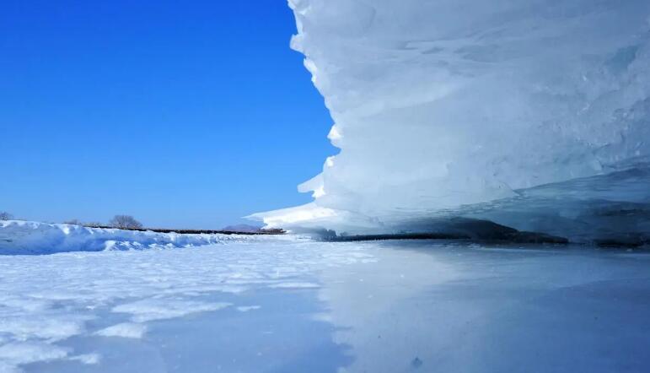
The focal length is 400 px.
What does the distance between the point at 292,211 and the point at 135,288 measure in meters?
7.78

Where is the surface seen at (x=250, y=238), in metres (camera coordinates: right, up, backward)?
(-3.04, -2.12, -16.45)

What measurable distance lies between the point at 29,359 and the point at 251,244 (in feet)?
32.2

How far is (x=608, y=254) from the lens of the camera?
3887 mm

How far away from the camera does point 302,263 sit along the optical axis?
4.03 meters

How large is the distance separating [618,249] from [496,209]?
1.43 meters

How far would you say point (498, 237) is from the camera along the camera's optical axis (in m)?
8.89

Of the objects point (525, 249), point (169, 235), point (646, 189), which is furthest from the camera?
point (169, 235)

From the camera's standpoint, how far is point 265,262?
14.0 ft

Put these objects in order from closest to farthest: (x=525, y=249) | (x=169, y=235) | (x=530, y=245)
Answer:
(x=525, y=249)
(x=530, y=245)
(x=169, y=235)

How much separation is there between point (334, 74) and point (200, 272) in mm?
2224

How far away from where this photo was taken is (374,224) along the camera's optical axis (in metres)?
8.65

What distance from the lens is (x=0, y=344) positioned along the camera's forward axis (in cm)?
134

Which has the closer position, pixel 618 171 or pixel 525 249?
pixel 618 171

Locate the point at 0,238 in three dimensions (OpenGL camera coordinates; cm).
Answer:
(-598, -95, -740)

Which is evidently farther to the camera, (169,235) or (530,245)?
(169,235)

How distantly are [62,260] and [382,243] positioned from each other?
5.71m

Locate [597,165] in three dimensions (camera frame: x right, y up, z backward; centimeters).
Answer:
(221, 17, -326)

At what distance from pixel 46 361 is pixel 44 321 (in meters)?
0.59

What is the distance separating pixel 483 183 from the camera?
405cm

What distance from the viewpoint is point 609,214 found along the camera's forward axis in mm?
5074

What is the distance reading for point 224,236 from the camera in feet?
51.8
